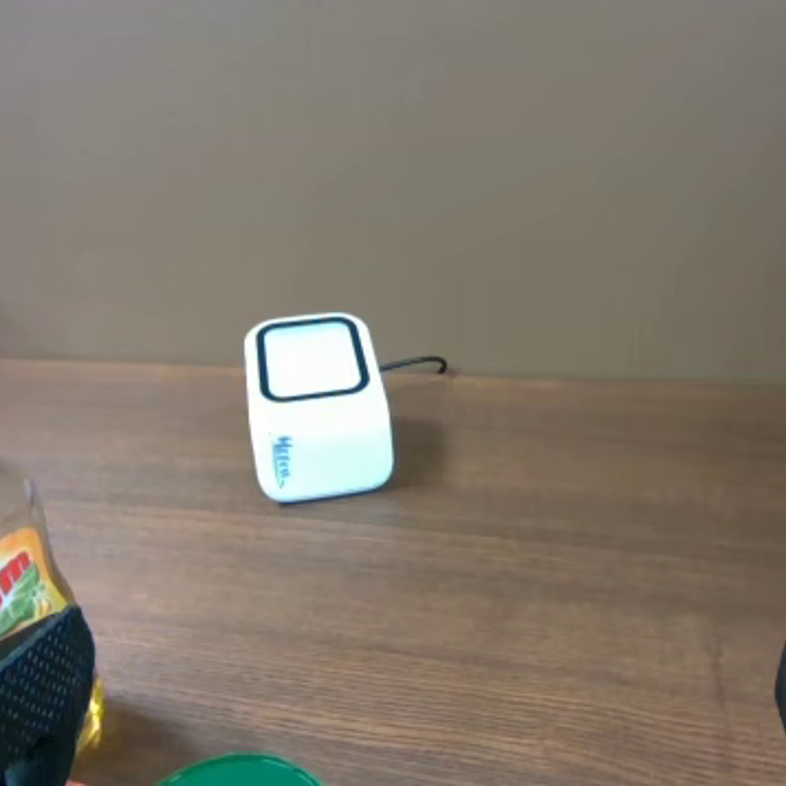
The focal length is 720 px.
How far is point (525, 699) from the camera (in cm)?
32.6
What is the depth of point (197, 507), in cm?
47.8
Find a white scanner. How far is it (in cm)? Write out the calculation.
Pixel: (318, 404)
Edge pixels: (250, 414), (386, 397)
Apparent size = sqrt((386 - 250)**2 + (414 - 397)**2) = 137 px
Real size ~ 8.9 cm
Distance from the camera = focal length * real size / apparent size = 720 * 8.9 / 137 = 46.8 cm
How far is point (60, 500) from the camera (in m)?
0.489
